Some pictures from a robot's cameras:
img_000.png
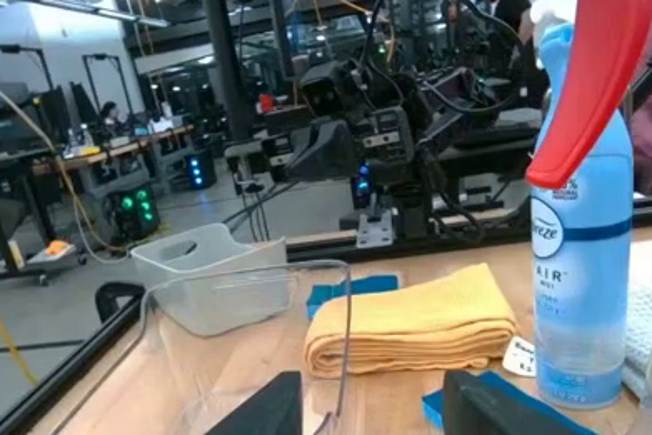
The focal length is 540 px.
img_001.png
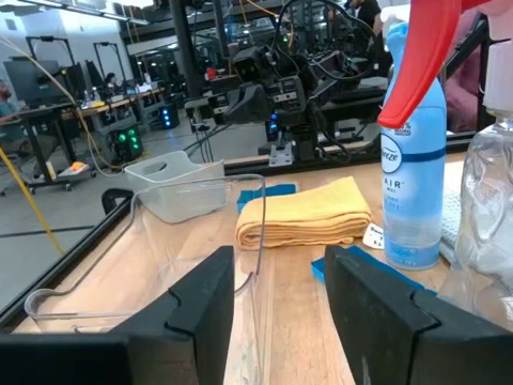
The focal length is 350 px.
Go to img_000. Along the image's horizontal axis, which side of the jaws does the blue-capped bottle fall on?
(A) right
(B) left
(A)
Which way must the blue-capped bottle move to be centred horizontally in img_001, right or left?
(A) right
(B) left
(B)
